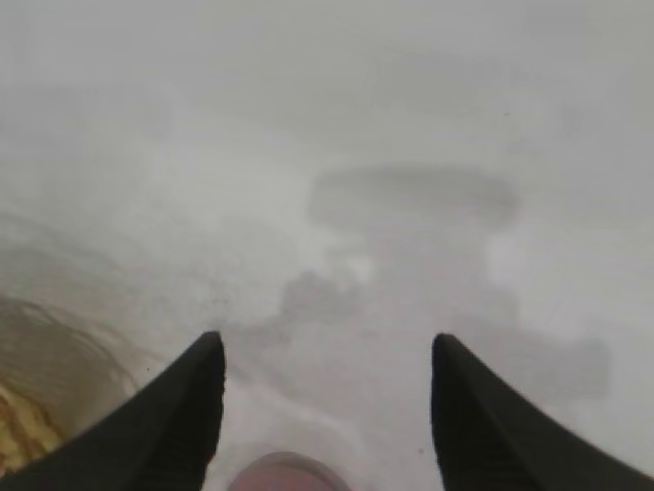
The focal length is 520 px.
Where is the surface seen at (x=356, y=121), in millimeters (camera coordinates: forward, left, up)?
(257, -13, 55)

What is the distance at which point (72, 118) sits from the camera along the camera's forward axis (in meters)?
0.282

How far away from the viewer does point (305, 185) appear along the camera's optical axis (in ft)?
0.850

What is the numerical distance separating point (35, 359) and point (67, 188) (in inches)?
3.59

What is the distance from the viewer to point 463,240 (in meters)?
0.246

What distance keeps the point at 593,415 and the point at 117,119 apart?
271mm

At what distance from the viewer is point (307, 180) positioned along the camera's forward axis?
0.850 ft

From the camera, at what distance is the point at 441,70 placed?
252 mm

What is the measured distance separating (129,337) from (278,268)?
0.086m

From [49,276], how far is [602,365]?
0.274 meters

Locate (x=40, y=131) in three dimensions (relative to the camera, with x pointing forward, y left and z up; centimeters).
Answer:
(28.4, 15.6, 5.5)

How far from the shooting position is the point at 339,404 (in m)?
0.251

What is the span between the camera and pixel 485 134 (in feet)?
0.810

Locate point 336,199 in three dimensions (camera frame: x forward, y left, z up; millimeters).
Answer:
(256, -3, 17)

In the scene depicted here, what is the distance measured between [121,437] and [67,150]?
9.52 inches

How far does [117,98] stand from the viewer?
27.8 centimetres

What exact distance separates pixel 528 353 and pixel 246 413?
0.137 metres

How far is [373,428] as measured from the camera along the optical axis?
24.8cm
